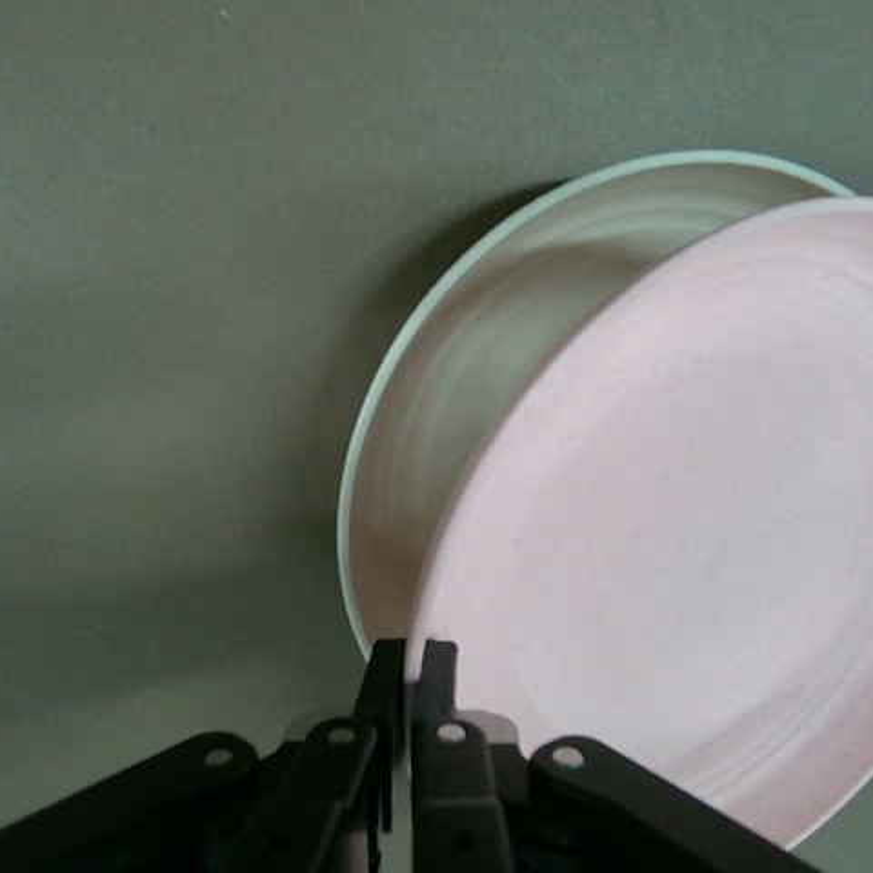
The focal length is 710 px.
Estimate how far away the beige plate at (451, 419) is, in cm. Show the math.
Physical span ≈ 14.9 cm
Opposite edges: (336, 540), (732, 151)
Apparent span = √((732 − 336)² + (540 − 151)²) = 555 px
Distance = focal length × physical span ÷ apparent span = 710 × 14.9 ÷ 555 = 19.1 cm
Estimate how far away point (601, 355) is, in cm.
15.0
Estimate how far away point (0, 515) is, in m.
0.180
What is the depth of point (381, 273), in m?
0.186
